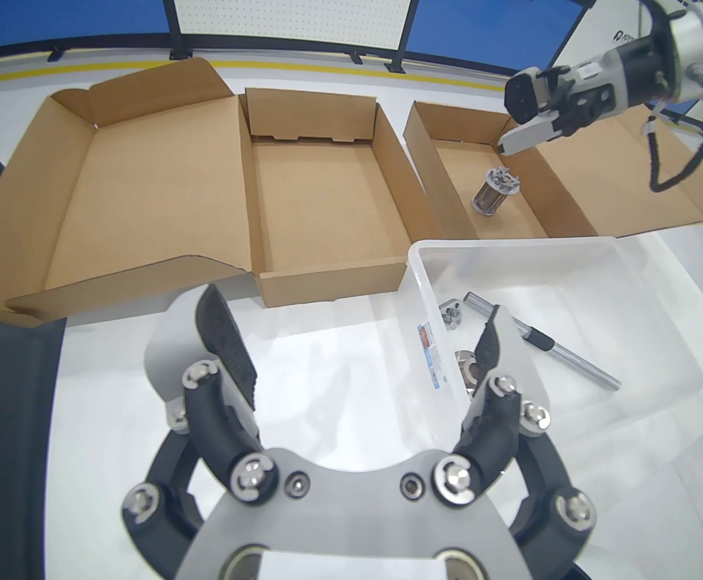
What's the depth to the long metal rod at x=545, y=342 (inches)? 13 in
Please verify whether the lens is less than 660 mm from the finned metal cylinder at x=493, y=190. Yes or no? yes
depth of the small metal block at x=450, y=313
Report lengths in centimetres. 34 cm
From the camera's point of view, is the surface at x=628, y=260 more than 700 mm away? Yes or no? no
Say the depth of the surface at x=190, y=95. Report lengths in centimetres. 37 cm
